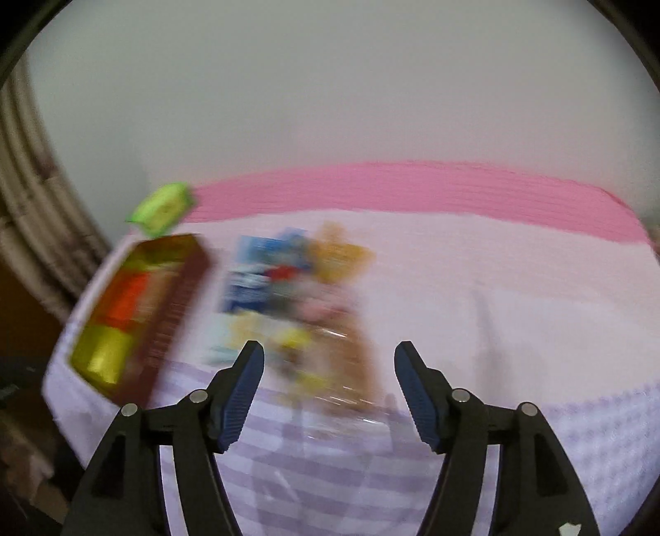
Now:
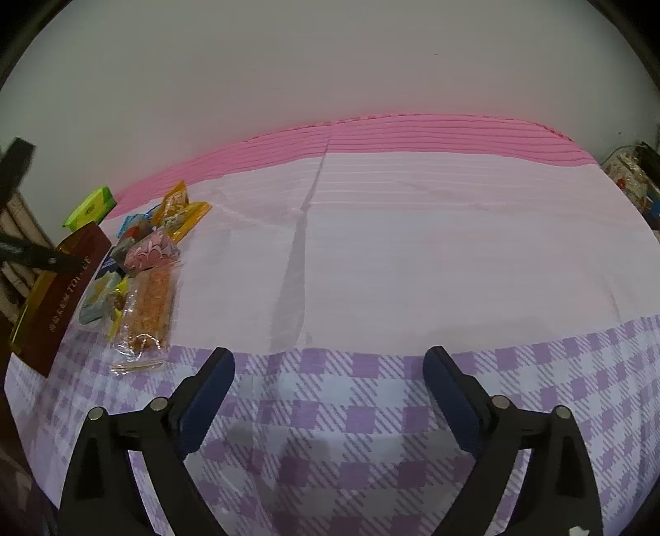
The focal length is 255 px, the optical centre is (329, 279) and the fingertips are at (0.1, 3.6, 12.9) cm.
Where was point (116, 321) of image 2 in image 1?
[303, 382]
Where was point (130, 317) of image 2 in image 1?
[329, 381]
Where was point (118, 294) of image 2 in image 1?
[288, 347]
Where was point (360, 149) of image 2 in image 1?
[493, 214]
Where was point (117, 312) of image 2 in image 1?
[298, 370]
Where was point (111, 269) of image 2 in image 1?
[255, 308]
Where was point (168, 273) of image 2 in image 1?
[358, 334]
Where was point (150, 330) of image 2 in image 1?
[358, 399]
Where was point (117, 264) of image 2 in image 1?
[265, 304]
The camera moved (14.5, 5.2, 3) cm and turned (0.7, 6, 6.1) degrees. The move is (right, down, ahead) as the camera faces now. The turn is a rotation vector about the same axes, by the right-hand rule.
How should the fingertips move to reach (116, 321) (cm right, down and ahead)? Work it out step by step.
Same point in image 1: (303, 382)
Lens distortion: too large to triangulate
Depth by eye ≈ 16.2 cm
Right of the camera ≈ -18.5 cm
Down from the camera ≈ 3.7 cm
Offset = (right, down, depth) - fingertips = (-18.5, 3.7, 16.2) - (0.1, 3.6, 12.9) = (-18.6, 0.1, 3.3) cm
Would the fingertips close on that exact spot? no
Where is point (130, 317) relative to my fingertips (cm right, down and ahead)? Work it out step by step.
Same point in image 1: (329, 381)
Lens distortion: too large to triangulate
Depth by eye ≈ 15.3 cm
Right of the camera ≈ -15.6 cm
Down from the camera ≈ 3.0 cm
Offset = (right, down, depth) - fingertips = (-15.6, 3.0, 15.3) - (0.1, 3.6, 12.9) = (-15.7, -0.6, 2.4) cm
Would the fingertips close on that exact spot? no
